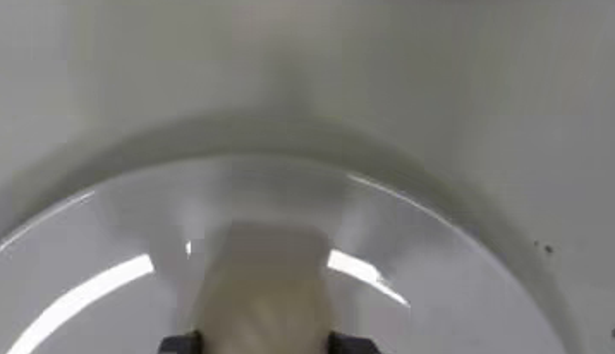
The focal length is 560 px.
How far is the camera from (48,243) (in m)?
0.21

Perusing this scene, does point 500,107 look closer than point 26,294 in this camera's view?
No

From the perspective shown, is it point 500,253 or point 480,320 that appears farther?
point 500,253

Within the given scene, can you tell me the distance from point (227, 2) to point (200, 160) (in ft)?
0.26

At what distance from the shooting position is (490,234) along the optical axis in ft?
0.90

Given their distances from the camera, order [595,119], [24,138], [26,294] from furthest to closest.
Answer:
[595,119] → [24,138] → [26,294]

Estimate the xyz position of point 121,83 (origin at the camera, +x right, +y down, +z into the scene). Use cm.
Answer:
(-8.3, -4.2, 24.5)

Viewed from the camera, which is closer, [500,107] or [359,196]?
[359,196]

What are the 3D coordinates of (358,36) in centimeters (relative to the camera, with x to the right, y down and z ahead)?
(2.2, -6.4, 26.7)

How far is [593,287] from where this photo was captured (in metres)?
0.28

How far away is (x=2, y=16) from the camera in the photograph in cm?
23.7

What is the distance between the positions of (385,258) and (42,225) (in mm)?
144

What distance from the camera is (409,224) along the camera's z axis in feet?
0.79

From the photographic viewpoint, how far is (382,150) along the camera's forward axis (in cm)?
26.7

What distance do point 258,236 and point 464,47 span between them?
131mm

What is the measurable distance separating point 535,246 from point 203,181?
0.531ft

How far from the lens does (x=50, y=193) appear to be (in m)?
0.24

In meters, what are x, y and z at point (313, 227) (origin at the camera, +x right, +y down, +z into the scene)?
(0.002, 0.022, 0.241)

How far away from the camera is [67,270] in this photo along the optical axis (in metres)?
0.22

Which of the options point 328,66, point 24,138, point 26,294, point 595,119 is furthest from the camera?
point 595,119

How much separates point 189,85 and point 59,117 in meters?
0.06

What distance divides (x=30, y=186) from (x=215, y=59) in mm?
100

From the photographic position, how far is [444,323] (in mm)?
255
